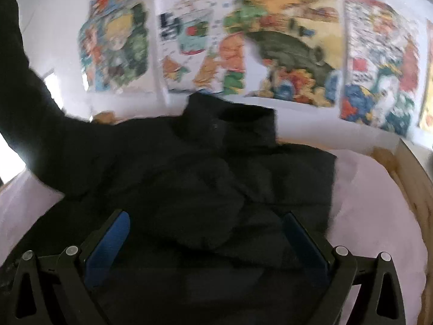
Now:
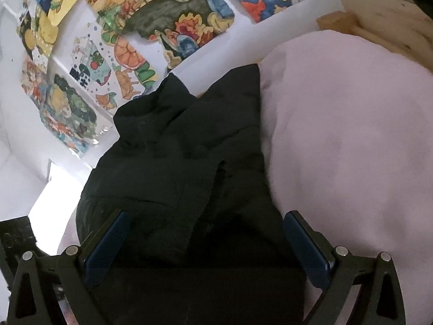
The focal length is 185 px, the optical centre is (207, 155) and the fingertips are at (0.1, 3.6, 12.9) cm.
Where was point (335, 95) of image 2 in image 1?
[381, 215]
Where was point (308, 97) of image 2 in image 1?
[367, 207]
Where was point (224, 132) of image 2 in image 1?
[308, 198]
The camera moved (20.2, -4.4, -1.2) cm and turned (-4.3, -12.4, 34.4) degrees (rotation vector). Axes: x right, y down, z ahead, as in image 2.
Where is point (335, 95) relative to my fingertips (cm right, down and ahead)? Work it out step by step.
In image 1: (381, 215)
Lens distortion: too large to triangulate
Depth: about 14.1 cm
Right of the camera: about 12.4 cm
Down from the camera: about -5.8 cm
From the fingertips = (right, down, depth) - fingertips = (12.4, -5.8, 14.1) - (0.1, 3.6, 12.9) = (12.3, -9.4, 1.2) cm
Between the fingers? no
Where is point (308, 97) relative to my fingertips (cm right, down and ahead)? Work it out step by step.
In image 1: (367, 207)
Lens distortion: too large to triangulate
Depth: about 17.0 cm
Right of the camera: about 10.9 cm
Down from the camera: about -6.2 cm
From the fingertips = (right, down, depth) - fingertips = (10.9, -6.2, 17.0) - (0.1, 3.6, 12.9) = (10.8, -9.8, 4.1) cm
Between the fingers? no
